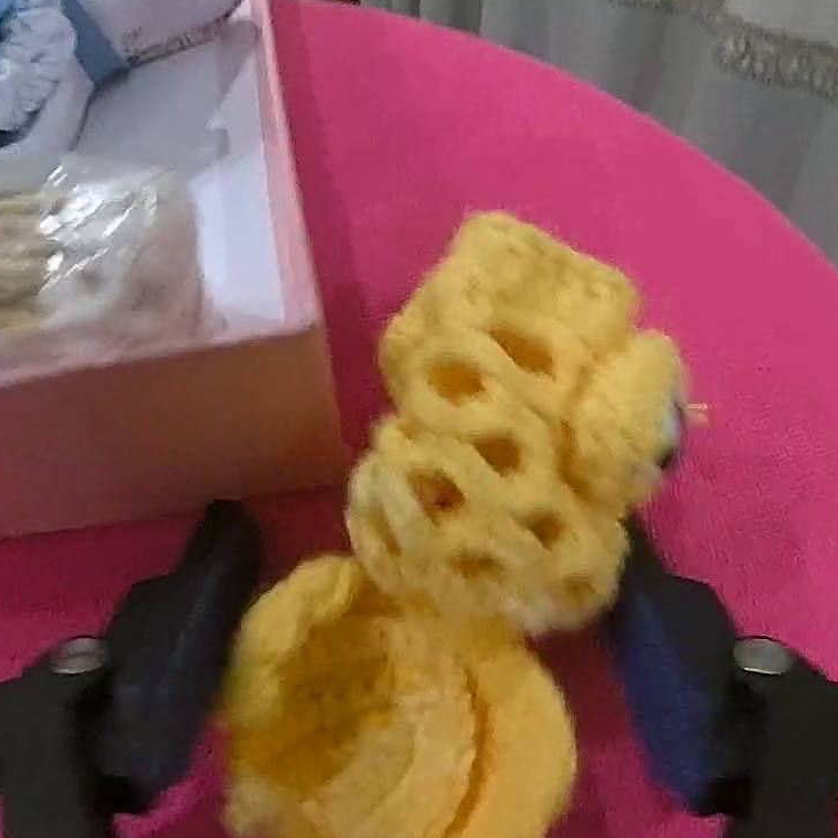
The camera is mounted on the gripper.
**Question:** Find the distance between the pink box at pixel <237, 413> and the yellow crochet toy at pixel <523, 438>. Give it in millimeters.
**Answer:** 38 mm.

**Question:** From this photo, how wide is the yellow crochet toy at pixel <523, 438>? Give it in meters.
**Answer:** 0.036 m.

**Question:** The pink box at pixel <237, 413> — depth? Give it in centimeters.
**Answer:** 9.2 cm.

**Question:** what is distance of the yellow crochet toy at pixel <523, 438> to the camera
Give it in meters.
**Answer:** 0.079 m.

